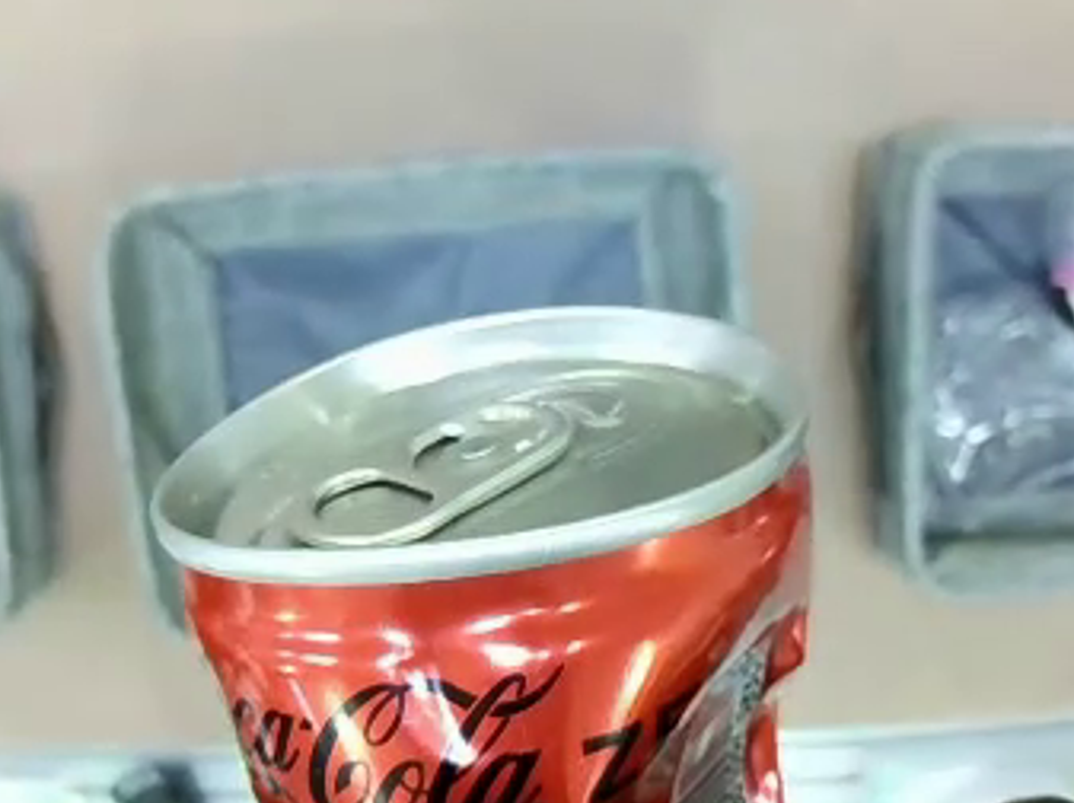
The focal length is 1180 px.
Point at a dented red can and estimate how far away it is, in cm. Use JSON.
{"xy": [492, 658], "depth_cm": 9.7}
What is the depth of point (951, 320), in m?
0.57
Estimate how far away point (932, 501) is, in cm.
59.2
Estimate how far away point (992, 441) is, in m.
0.57
